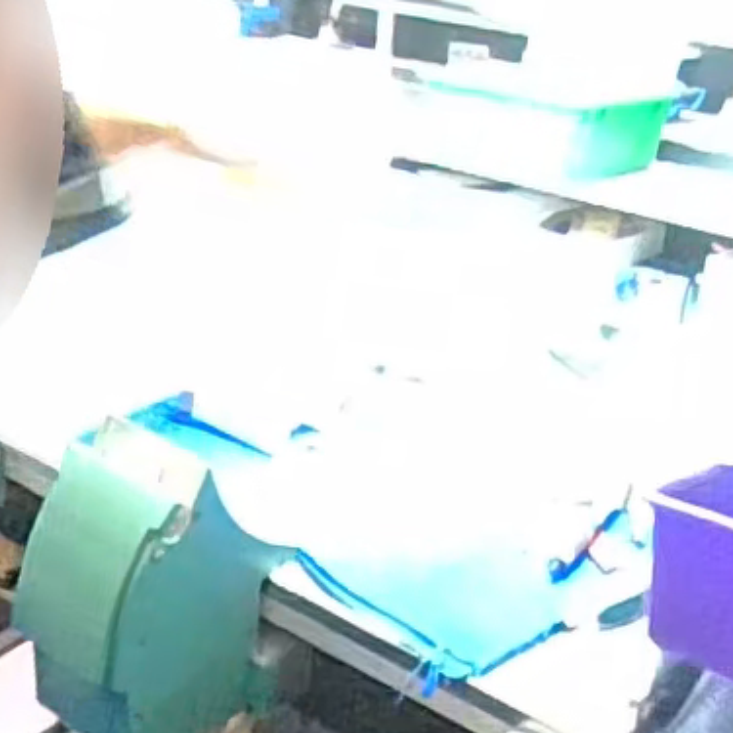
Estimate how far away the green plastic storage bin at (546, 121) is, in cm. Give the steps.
Endpoints: (414, 81), (670, 115)
Actual size ≈ 21.0 cm
Size in the image = √((670 − 414)² + (115 − 81)²) = 258 px
Focal length ≈ 1090 px
Distance from the camera = focal length × actual size ÷ size in the image = 1090 × 21.0 ÷ 258 = 88.7 cm
